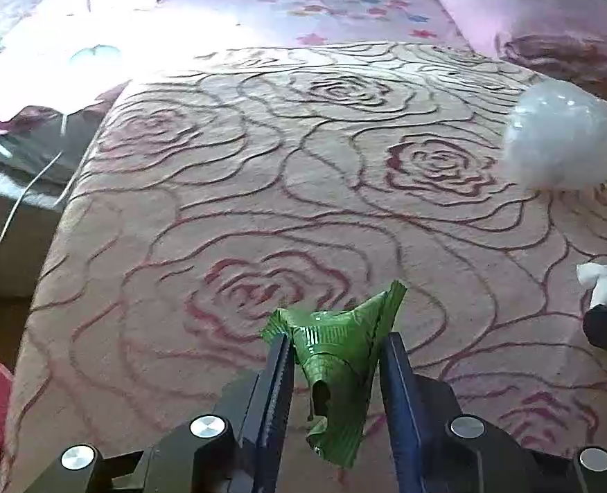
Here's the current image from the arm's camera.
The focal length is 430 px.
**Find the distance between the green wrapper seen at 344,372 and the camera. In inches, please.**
I'd say 4.1 in.

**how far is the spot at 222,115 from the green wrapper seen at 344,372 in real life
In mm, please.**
Around 215 mm.

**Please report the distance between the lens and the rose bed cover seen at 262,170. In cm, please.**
That's 23.5 cm.

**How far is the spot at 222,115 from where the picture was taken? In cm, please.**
It's roughly 27.1 cm from the lens.

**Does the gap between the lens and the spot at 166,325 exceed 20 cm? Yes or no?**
No.

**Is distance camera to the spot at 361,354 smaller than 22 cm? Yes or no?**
Yes.

